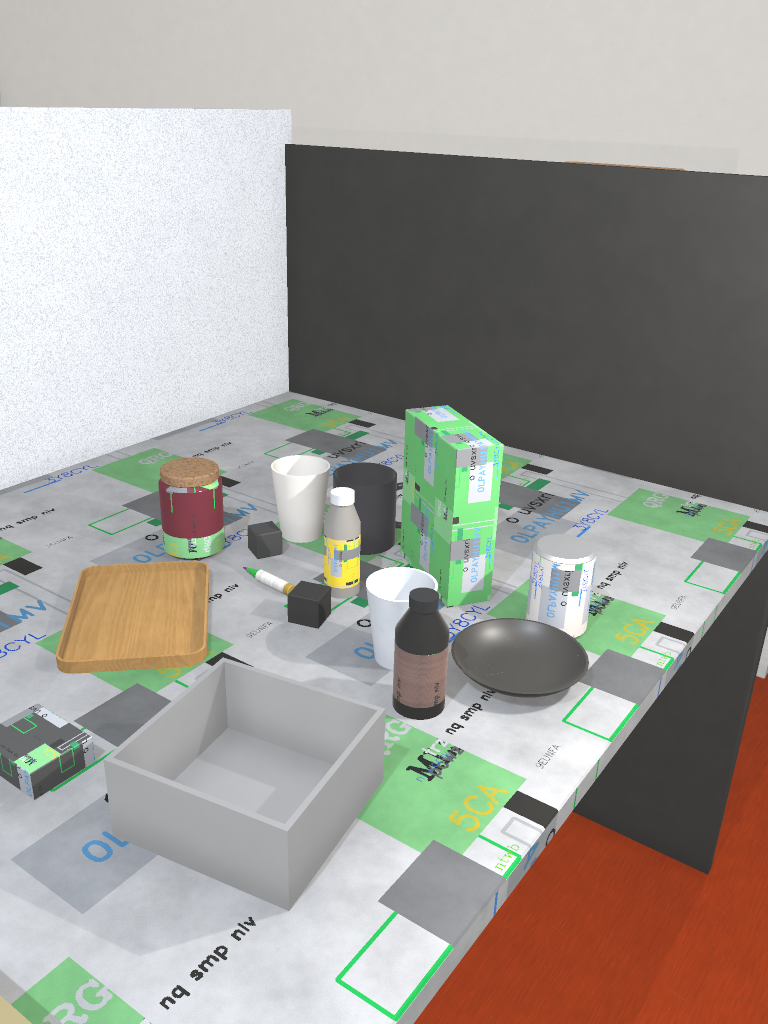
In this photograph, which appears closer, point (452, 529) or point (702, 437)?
point (452, 529)

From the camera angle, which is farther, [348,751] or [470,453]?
[470,453]

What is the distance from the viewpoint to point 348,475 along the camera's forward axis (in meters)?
1.321

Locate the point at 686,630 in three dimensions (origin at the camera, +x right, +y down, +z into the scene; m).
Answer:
(0.372, 0.146, 1.125)

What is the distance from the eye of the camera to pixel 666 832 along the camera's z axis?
1780mm

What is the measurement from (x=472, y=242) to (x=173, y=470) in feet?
2.353

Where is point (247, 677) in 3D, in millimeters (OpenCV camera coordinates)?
(-132, 160, 885)

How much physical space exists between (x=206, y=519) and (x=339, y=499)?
217 mm

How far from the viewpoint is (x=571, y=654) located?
1.038 m

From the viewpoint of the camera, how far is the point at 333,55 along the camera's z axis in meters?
4.159

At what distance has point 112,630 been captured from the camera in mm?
1084

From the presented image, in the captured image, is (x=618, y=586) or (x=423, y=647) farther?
(x=618, y=586)

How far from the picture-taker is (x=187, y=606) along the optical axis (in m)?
1.139

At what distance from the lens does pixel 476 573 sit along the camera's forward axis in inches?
45.40

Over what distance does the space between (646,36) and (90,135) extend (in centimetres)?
310.1

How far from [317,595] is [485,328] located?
747 mm

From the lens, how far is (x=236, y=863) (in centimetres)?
73.0
